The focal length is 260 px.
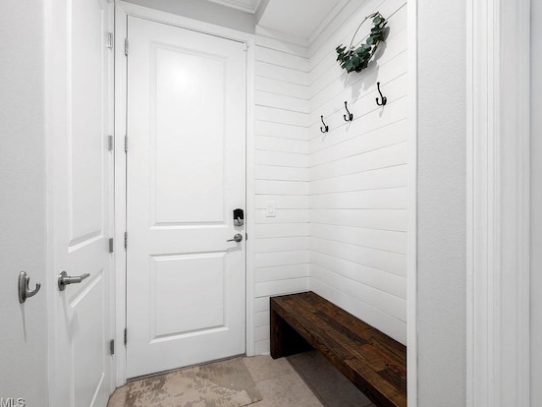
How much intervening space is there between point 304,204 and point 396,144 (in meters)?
0.97

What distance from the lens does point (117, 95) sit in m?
1.69

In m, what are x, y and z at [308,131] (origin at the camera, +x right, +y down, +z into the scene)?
(0.33, -0.62, 2.25)

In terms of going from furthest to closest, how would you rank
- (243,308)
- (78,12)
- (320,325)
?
(243,308)
(320,325)
(78,12)

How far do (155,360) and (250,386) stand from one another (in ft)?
2.22

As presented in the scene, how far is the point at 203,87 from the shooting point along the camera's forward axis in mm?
1916

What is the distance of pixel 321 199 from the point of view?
2.07 meters

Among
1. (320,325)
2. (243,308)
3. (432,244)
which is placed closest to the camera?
(432,244)

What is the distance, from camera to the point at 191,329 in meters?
1.86

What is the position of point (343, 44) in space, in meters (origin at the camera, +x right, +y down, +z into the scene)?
(0.50, -1.10, 1.82)

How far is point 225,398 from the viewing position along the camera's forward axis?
5.14ft

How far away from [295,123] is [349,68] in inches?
25.8

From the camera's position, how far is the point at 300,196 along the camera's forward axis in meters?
2.22

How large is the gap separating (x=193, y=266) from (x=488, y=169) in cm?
173

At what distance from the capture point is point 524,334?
65 centimetres

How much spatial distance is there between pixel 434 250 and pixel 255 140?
154 centimetres

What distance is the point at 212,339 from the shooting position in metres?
1.91

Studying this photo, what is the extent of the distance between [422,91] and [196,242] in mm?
1598

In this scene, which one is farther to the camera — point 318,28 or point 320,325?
point 318,28

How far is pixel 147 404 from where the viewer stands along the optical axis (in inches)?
59.8

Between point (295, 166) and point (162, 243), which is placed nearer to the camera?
point (162, 243)

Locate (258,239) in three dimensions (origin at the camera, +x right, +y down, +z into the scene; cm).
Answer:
(-10, 28, 205)

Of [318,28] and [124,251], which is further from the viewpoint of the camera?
[318,28]
